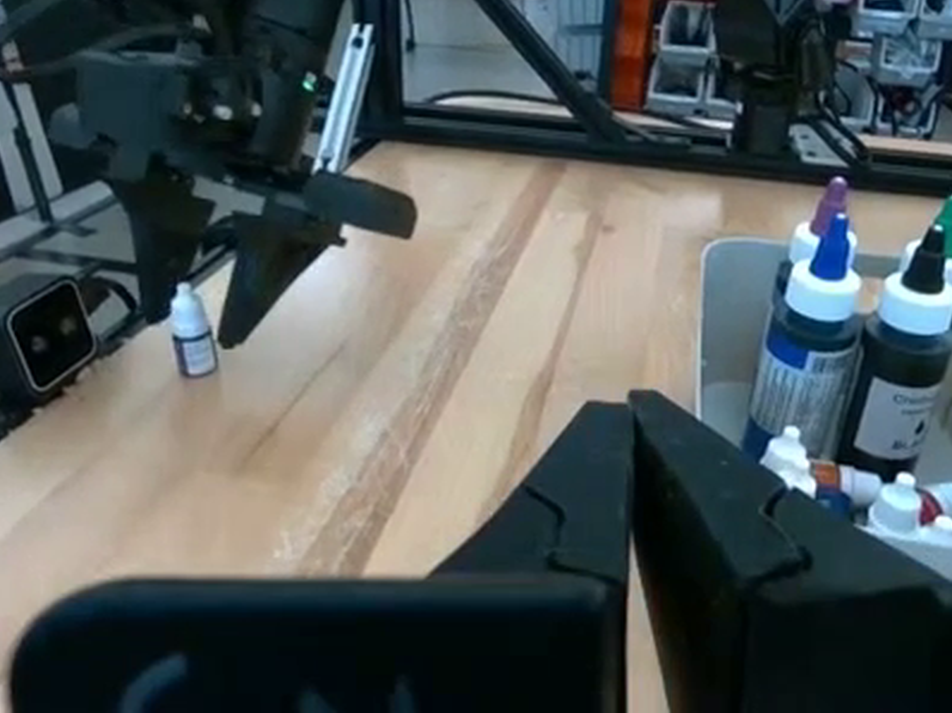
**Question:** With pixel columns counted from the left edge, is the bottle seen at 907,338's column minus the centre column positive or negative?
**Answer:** positive

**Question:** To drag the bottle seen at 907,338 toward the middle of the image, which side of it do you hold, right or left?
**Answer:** left

